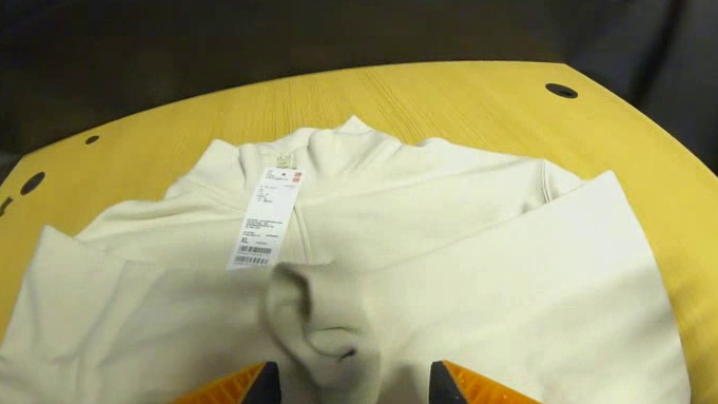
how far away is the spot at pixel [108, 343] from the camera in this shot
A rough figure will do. roughly 6 inches
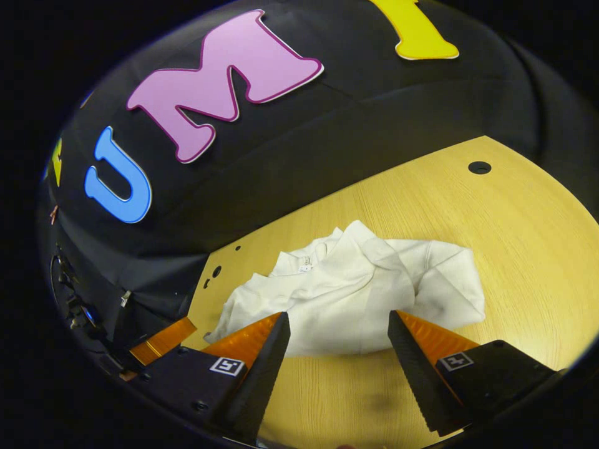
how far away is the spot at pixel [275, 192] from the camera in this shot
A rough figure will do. roughly 21 inches
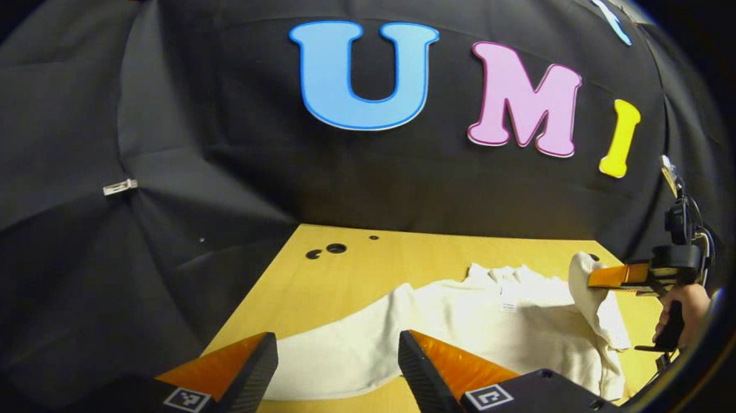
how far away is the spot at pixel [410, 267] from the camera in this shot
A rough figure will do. roughly 24 inches
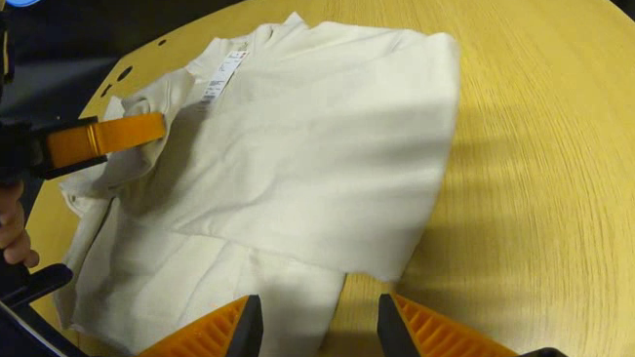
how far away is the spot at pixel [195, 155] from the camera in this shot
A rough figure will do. roughly 13 inches
